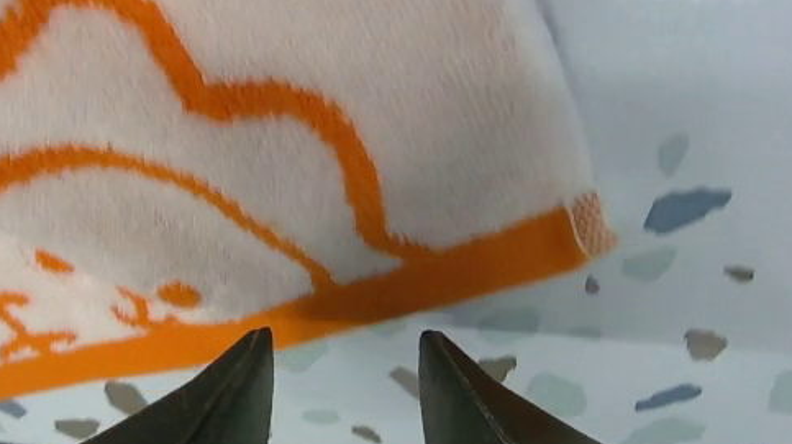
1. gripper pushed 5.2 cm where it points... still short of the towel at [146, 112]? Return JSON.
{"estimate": false}
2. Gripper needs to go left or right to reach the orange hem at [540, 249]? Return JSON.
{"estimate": "right"}
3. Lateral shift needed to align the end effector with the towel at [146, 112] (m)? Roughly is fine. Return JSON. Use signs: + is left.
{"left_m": 0.04}
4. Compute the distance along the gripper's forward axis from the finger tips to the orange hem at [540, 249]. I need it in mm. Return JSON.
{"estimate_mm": 10}
